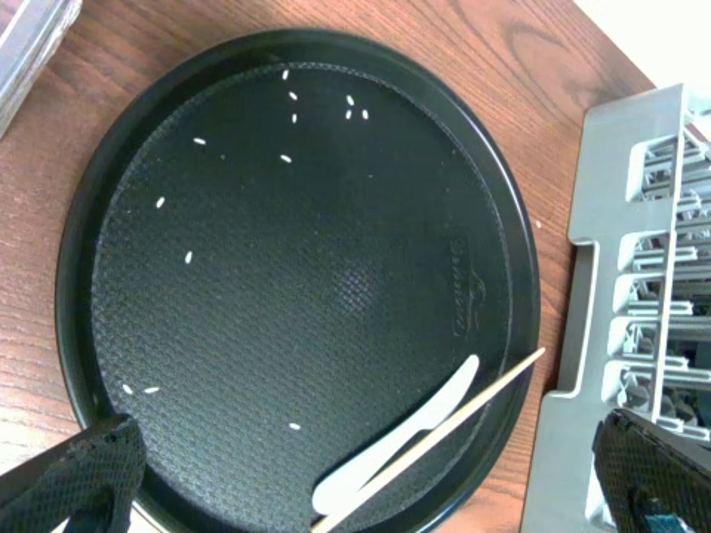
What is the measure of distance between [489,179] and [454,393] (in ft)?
0.597

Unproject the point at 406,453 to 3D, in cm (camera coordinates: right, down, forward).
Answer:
(3.7, 13.6, 34.7)

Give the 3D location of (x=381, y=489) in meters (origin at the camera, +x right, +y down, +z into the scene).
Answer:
(0.019, 0.160, 0.342)

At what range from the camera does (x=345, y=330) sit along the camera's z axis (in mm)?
338

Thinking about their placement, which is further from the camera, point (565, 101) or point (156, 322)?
point (565, 101)

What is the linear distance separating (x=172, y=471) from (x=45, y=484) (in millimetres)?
229

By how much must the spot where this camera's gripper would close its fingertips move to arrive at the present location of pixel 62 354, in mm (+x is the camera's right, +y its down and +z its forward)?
(-147, 10, 146)

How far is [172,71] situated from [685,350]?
1.838 ft

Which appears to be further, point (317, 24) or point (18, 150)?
point (317, 24)

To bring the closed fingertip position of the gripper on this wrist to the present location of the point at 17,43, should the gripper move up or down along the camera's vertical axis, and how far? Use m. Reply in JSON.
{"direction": "up", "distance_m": 0.129}

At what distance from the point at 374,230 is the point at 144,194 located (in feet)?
0.512

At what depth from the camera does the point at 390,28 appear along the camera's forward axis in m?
0.382

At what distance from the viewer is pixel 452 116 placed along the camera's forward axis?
0.389 metres

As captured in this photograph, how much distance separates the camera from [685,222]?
1.658 feet

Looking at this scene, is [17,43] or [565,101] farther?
[565,101]

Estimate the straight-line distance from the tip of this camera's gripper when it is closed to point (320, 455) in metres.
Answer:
0.245

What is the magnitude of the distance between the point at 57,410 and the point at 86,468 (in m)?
0.209

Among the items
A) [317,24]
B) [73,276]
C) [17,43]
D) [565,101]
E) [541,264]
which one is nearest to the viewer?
[17,43]

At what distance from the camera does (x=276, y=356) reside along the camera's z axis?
310 mm

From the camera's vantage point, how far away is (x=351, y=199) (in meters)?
0.347

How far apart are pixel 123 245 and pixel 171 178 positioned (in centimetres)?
4.7

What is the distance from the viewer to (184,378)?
0.280 metres

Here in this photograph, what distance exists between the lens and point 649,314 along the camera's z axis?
0.395 m

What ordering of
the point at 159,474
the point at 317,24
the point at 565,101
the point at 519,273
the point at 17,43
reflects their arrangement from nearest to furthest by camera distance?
the point at 17,43
the point at 159,474
the point at 317,24
the point at 519,273
the point at 565,101

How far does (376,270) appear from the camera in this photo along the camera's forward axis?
0.355 metres

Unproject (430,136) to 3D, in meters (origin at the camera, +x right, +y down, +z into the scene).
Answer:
(0.061, -0.105, 0.388)

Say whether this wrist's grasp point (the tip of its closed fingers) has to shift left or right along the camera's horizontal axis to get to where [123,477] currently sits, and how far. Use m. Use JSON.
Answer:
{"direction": "left", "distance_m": 0.045}
